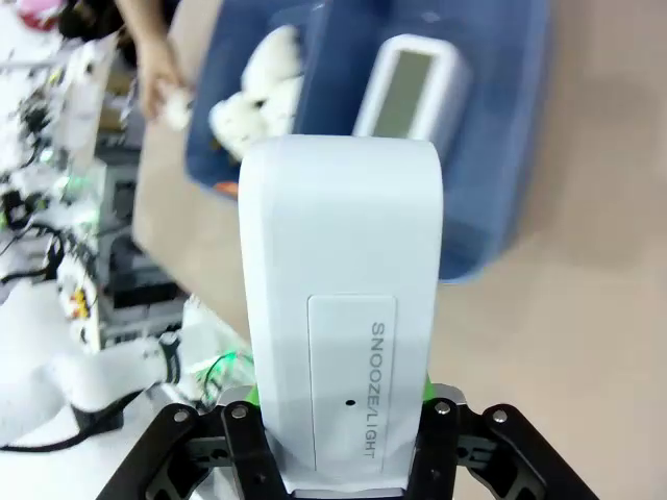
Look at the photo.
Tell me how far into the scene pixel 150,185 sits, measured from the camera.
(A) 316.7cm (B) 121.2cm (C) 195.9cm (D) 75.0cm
D
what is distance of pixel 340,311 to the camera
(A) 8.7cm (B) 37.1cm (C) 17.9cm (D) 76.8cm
A
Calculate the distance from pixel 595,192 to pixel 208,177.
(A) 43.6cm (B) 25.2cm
A
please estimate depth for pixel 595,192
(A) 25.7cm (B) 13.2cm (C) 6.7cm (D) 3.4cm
A
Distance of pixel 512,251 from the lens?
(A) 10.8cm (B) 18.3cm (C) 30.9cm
C
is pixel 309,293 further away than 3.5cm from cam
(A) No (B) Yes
B
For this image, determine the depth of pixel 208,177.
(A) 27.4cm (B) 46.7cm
B
